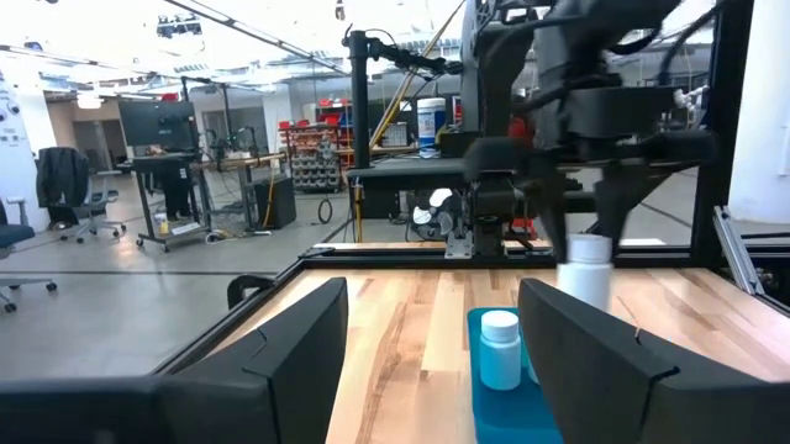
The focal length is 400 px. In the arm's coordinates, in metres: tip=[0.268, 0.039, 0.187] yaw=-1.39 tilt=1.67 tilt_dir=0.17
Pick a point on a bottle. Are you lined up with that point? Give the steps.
Bottle: pixel (500, 339)
Where the gripper would land if lowered vertically: below the picture
Error right in the picture: about 0.077 m
Error up in the picture: about 0.236 m
Picture right, in the arm's axes = (cos(yaw), sin(yaw)) = (cos(-1.39), sin(-1.39)) = (0.180, -0.984)
Picture up, in the arm's axes = (-sin(yaw), cos(yaw)) = (0.984, 0.180)
Move = error right * picture right + error up * picture up = 0.077 * (0.180, -0.984) + 0.236 * (0.984, 0.180) = (0.246, -0.033) m
Target = tip + move = (0.268, 0.039) + (0.246, -0.033) = (0.514, 0.006) m
Distance to move = sqrt(0.246^2 + (-0.033)^2) = 0.248 m
Lined up (within 0.02 m)? 0.248 >= 0.02, so no
